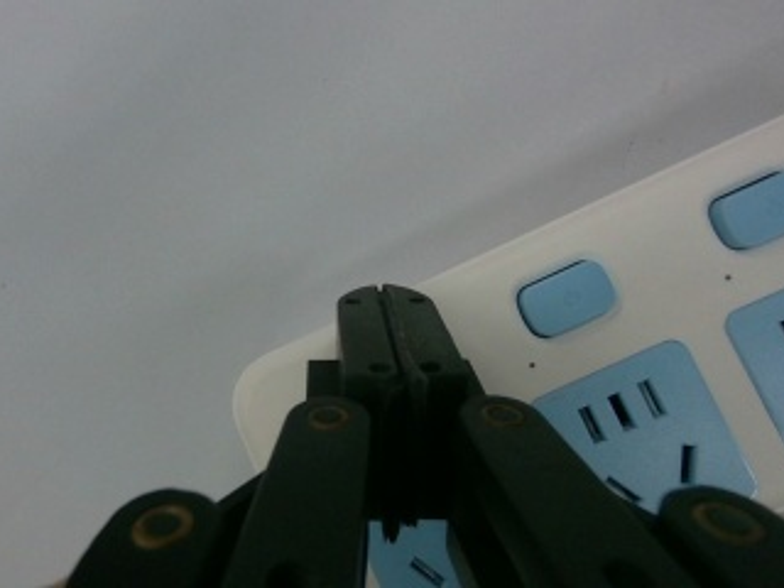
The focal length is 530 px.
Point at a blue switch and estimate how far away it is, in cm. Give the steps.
Pixel: (758, 214)
Endpoints: (754, 185), (776, 236)
Size in pixels = √((776 - 754)² + (236 - 185)²) = 56 px
True size ≈ 1.1 cm
Depth = focal length · true size / size in pixels = 530 · 1.1 / 56 = 10.4 cm
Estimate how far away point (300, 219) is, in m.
0.148
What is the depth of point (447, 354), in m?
0.080
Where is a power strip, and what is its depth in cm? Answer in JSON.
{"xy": [682, 287], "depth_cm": 10.6}
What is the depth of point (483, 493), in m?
0.063
